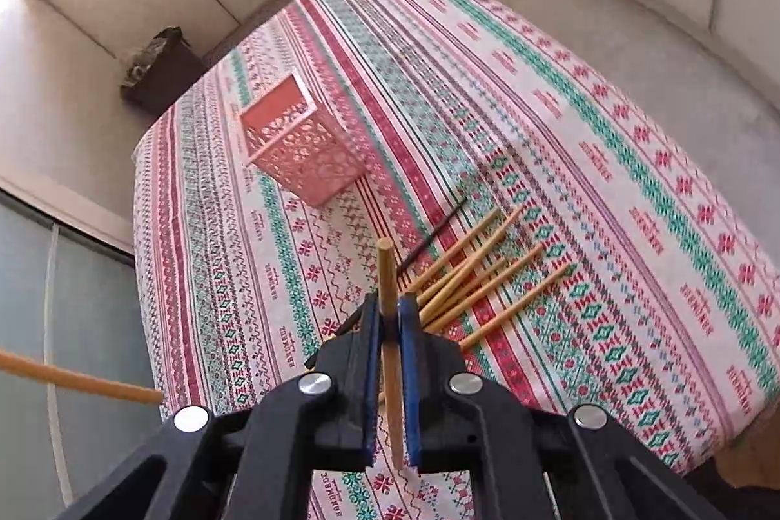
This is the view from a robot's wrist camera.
Query: Work out how long the pink holder is.
Result: Roughly 11.9 cm.
Query: The pink holder — how wide is it in reality?
Result: Roughly 7.5 cm.
Query: What's the 3D distance the pink holder near (292, 136) to the wooden chopstick near (488, 288)?
Result: Roughly 19.7 cm.
Query: Please report the distance between the lens and the bamboo chopstick near (507, 313).
Result: Roughly 27.0 cm.
